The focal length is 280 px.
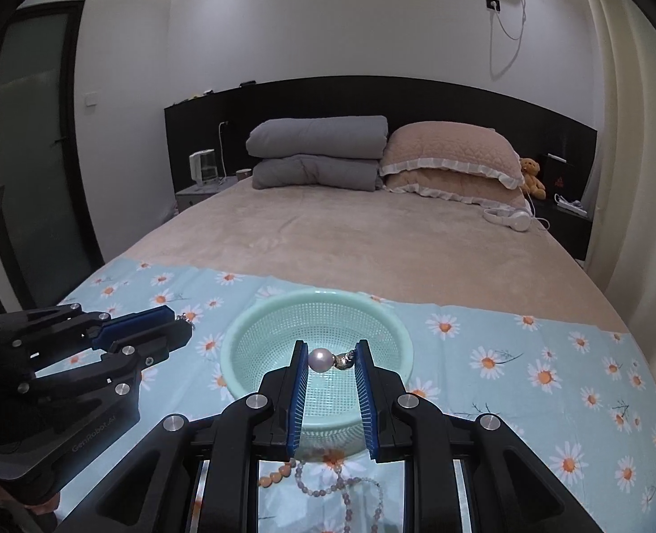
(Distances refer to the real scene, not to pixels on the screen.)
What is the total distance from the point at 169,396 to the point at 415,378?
329 millimetres

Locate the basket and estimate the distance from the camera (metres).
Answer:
(247, 341), 0.321 metres

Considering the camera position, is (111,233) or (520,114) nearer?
(520,114)

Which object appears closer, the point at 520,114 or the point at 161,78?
the point at 520,114

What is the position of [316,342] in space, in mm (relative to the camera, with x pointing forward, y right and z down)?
(388, -17, 110)

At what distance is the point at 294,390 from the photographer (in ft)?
0.26

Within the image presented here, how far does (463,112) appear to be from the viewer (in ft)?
3.96

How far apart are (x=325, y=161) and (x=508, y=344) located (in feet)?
3.38

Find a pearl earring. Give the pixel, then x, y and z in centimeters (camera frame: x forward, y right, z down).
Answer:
[321,360], at (11.1, -0.3, 3.9)

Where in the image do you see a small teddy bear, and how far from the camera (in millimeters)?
(531,175), 1162 millimeters

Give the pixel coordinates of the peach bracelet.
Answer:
[278,475]

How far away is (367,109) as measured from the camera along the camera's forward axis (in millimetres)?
1349

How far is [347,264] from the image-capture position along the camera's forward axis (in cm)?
60.3

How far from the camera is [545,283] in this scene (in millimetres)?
519

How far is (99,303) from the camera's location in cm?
47.1

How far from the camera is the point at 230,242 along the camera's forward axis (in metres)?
0.72

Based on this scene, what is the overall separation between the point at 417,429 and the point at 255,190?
129.9 cm

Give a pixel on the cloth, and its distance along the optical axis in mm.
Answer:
(529,377), 304 mm

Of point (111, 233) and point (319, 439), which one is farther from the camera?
point (111, 233)

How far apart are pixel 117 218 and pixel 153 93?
3.311 ft

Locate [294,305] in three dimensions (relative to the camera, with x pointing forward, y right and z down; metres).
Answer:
(0.372, -0.045, 0.053)

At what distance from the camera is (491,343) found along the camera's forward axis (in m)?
0.37
